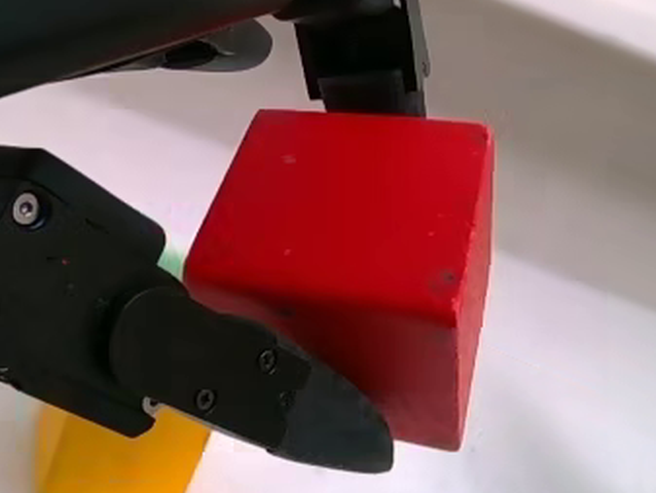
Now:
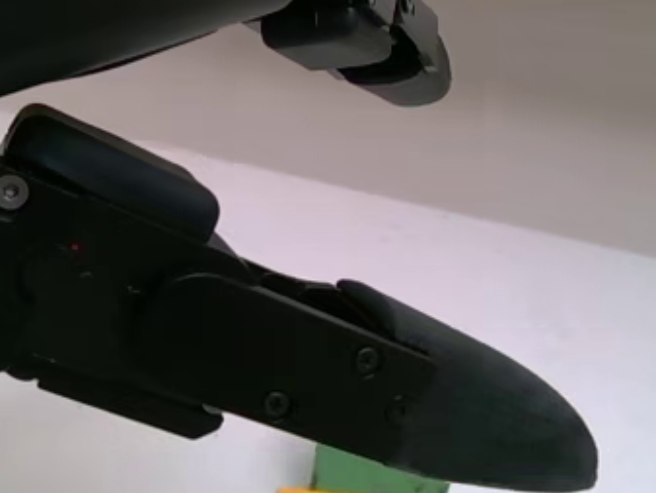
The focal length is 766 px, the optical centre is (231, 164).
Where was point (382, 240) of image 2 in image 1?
[123, 145]
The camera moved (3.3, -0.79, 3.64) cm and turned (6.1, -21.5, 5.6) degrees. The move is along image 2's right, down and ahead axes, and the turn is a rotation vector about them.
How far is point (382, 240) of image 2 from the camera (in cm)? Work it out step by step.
Same point in image 1: (123, 145)
Lens distortion: small
Without the rotation = (123, 145) rotated by (-6.1, 21.5, -5.6) degrees = (417, 224)
Parallax in x = 417 - 382 = 35 px
Pixels from centre = 417 - 231 = 186 px
Depth = (focal length · move right - pixels from centre · move ahead) / parallax = (766 · 3.3 - 186 · 3.64) / 35 = (2527.8 - 677.04) / 35 = 1850.76 / 35 = 52.9 cm
